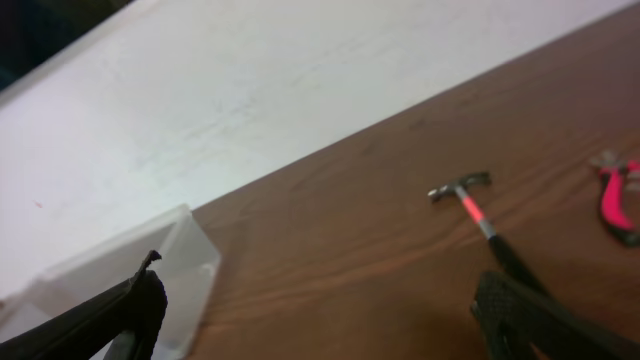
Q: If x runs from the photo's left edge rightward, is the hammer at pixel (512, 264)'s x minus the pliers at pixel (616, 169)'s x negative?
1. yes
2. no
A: 1.
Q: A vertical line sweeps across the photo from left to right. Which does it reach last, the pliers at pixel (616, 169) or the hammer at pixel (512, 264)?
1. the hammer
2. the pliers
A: 2.
